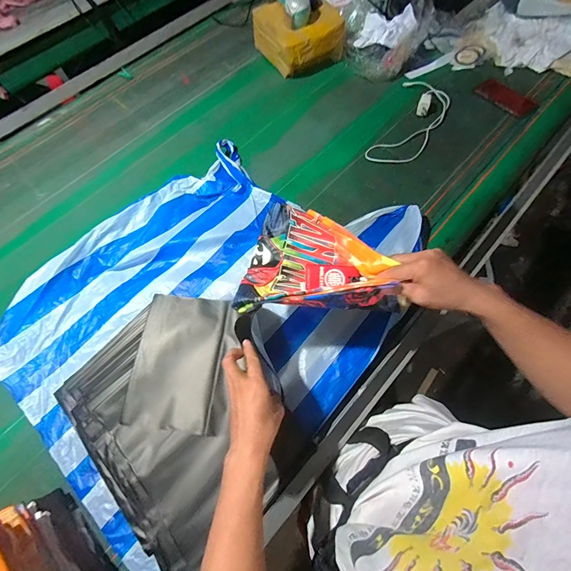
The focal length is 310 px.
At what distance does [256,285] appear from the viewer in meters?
0.539

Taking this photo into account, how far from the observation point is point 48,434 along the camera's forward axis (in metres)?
0.584

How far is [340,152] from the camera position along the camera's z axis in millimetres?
836

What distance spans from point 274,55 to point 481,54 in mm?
616

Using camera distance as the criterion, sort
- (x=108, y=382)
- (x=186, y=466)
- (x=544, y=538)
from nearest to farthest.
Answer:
(x=544, y=538) < (x=186, y=466) < (x=108, y=382)

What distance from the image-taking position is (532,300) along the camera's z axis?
1583 millimetres

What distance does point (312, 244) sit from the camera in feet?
1.753

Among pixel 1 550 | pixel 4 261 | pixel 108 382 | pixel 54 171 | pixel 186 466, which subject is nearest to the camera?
pixel 1 550

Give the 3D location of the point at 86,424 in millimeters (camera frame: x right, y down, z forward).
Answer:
(-373, 260, 583)

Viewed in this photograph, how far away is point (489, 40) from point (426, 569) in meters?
1.268

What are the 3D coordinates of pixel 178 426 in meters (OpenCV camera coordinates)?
(-0.196, 0.257, 0.569)

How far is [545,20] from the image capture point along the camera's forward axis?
881 mm

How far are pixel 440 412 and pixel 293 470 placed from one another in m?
0.274

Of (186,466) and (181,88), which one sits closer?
(186,466)

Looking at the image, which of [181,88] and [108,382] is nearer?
[108,382]

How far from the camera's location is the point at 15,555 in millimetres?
393

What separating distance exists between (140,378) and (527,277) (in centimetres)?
183.5

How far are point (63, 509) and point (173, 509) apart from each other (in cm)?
18.8

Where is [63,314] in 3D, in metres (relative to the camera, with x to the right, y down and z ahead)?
(-0.483, 0.064, 0.678)

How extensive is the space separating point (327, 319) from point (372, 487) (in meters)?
0.293

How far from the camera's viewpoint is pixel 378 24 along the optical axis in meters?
0.949

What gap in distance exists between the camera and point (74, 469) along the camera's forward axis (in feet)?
1.824

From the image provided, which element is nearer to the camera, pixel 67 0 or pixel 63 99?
pixel 63 99
